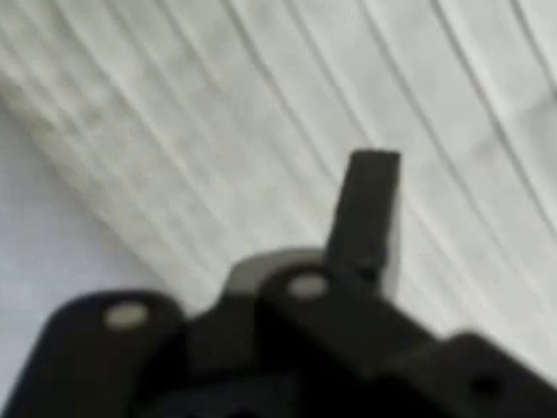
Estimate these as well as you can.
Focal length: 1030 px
Query: I'd like the distance from the camera to pixel [404, 59].
A) 39.7cm
B) 174.7cm
C) 83.3cm
D) 18.9cm
Result: D) 18.9cm
Query: Can you tell if pixel [420, 38] is closer to the camera than pixel [28, 170]?
A) Yes
B) No
Result: A) Yes
Query: What is the distance between pixel [404, 59] and pixel [536, 66], measured point to point, in cm?
Result: 2.5cm.
Query: What's the 3D distance pixel [401, 124] to pixel [542, 171]?
A) 1.6cm
B) 2.9cm
C) 5.2cm
Result: B) 2.9cm
